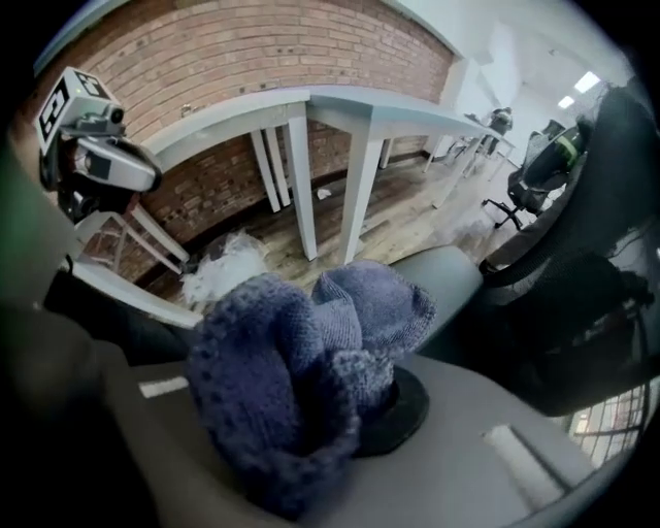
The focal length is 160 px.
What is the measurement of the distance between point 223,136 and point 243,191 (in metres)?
0.755

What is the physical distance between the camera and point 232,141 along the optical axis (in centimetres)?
63.4

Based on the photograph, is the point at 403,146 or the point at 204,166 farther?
the point at 403,146

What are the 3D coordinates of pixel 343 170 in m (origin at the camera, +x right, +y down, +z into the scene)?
(0.097, -0.808, 1.273)

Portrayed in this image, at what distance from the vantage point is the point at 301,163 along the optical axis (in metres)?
0.424

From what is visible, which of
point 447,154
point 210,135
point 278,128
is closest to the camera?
point 210,135

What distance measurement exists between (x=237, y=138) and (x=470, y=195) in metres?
2.277

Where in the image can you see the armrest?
(450,273)

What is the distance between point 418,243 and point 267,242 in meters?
1.021

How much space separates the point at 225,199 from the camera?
33.41 inches

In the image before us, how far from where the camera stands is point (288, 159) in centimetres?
42.4

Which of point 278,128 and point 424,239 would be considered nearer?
point 278,128

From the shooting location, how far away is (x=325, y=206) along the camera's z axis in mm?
1147

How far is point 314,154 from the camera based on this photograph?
3.277 ft

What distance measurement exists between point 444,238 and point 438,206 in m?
0.362

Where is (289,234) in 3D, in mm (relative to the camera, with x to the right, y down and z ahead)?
(-291, -177, 1006)

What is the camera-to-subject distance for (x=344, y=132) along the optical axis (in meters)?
0.987

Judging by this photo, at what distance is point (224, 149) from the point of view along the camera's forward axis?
63.5 centimetres
